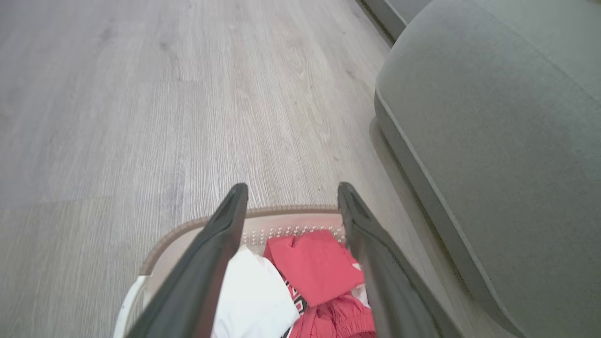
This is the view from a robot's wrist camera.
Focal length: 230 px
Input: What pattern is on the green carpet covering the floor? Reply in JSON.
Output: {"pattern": null, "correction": "The floor has no green carpet; it is a pale greyish wood-look floor."}
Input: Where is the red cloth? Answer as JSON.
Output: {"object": "red cloth", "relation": "in", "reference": "basket"}
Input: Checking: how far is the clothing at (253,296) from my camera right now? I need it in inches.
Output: 10.6
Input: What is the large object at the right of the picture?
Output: It looks like a piece of grey upholstered furniture, probably a sofa.
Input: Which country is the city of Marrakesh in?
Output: Morocco
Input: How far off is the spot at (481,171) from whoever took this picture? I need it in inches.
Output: 12.4
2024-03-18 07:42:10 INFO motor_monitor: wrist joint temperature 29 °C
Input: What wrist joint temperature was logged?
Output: 29 °C
